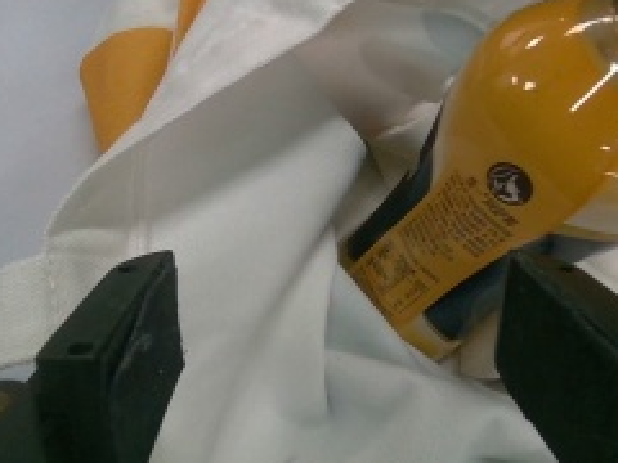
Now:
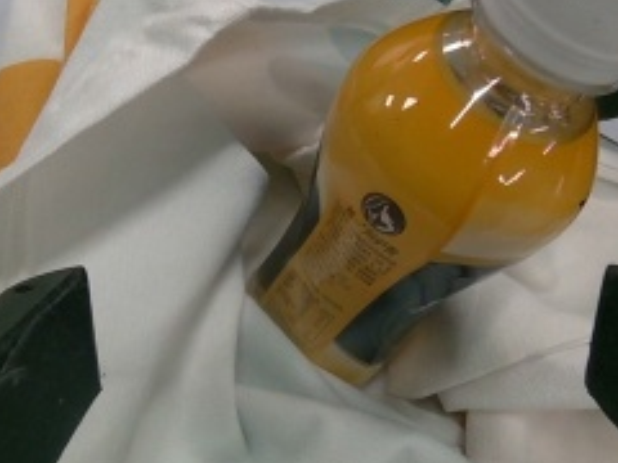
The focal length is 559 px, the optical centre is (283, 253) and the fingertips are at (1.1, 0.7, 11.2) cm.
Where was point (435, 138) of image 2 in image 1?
[573, 110]
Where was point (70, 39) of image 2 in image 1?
[188, 8]
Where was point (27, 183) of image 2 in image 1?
[149, 141]
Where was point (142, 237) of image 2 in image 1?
[250, 200]
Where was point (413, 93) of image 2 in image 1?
[554, 65]
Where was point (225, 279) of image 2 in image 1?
[320, 246]
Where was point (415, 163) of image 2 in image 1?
[550, 134]
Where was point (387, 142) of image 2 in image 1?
[522, 113]
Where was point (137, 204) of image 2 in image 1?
[247, 168]
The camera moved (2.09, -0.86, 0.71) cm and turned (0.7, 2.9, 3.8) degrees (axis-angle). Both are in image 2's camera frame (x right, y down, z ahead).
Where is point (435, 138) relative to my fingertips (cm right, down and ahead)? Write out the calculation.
Same point in image 1: (573, 110)
Lens distortion: small
Corrected for the turn = (573, 110) rotated by (-0.7, -2.9, -3.8) degrees = (528, 103)
Parallax in x = 528 - 435 = 93 px
Pixels from centre = 528 - 283 = 245 px
Depth = (focal length * move right - pixels from centre * move ahead) / parallax = (559 * 2.09 - 245 * 0.71) / 93 = (1168.31 - 173.95) / 93 = 994.36 / 93 = 10.7 cm
Right of the camera = (x - centre x) * depth / focal length = (435 - 283) * 10.7 / 559 = 2.9 cm
Down from the camera = (y - centre y) * depth / focal length = (138 - 253) * 10.7 / 559 = -2.2 cm
From the fingertips = (right, down, depth) - fingertips = (2.9, -2.2, 10.7) - (1.1, 0.7, 11.2) = (1.8, -2.9, -0.5) cm
Between the fingers? no
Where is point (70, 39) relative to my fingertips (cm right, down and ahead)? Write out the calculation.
Same point in image 1: (188, 8)
Lens distortion: small
Corrected for the turn = (188, 8) rotated by (-0.7, -2.9, -3.8) degrees = (143, 21)
Parallax in x = 143 - 70 = 73 px
Pixels from centre = 143 - 283 = -140 px
Depth = (focal length * move right - pixels from centre * move ahead) / parallax = (559 * 2.09 - (-140) * 0.71) / 73 = (1168.31 - (-99.4)) / 73 = 1267.71 / 73 = 17.4 cm
Right of the camera = (x - centre x) * depth / focal length = (70 - 283) * 17.4 / 559 = -6.6 cm
Down from the camera = (y - centre y) * depth / focal length = (39 - 253) * 17.4 / 559 = -6.7 cm
From the fingertips = (right, down, depth) - fingertips = (-6.6, -6.7, 17.4) - (1.1, 0.7, 11.2) = (-7.7, -7.4, 6.2) cm
Between the fingers? no
